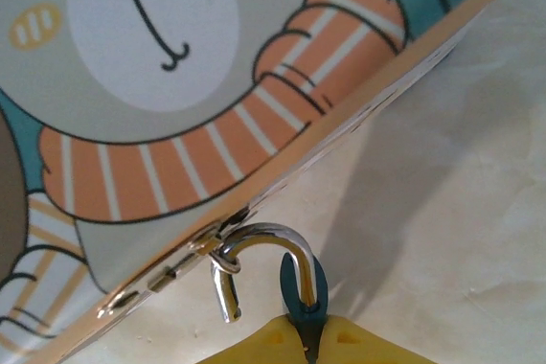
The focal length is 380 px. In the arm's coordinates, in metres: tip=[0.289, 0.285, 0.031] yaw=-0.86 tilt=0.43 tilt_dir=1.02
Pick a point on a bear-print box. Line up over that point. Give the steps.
Bear-print box: at (190, 108)
Going straight down, the gripper lands at: (316, 309)
Error right in the image ≈ -0.008 m
Error up in the image ≈ 0.048 m
Image right, in the arm's axes = (cos(yaw), sin(yaw)) = (cos(-0.86), sin(-0.86)) = (0.652, -0.758)
Image up, in the arm's axes = (-sin(yaw), cos(yaw)) = (0.758, 0.652)
Move = error right × image right + error up × image up = -0.008 × (0.652, -0.758) + 0.048 × (0.758, 0.652) = (0.031, 0.037) m
New position = tip + move = (0.289, 0.285) + (0.031, 0.037) = (0.320, 0.322) m
Length of the move = √(0.031² + 0.037²) = 0.048 m
Lined up before the move (within 0.02 m)? 0.048 ≥ 0.02, so no
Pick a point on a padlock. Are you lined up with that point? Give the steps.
Padlock: at (305, 292)
Going straight down, the gripper lands at: (316, 309)
Error right in the image ≈ 0.000 m
Error up in the image ≈ 0.012 m
Image right, in the arm's axes = (cos(yaw), sin(yaw)) = (cos(-0.86), sin(-0.86)) = (0.652, -0.758)
Image up, in the arm's axes = (-sin(yaw), cos(yaw)) = (0.758, 0.652)
Move = error right × image right + error up × image up = 0.000 × (0.652, -0.758) + 0.012 × (0.758, 0.652) = (0.009, 0.008) m
New position = tip + move = (0.289, 0.285) + (0.009, 0.008) = (0.298, 0.293) m
Length of the move = √(0.009² + 0.008²) = 0.012 m
Lined up (within 0.02 m)? 0.012 < 0.02, so yes
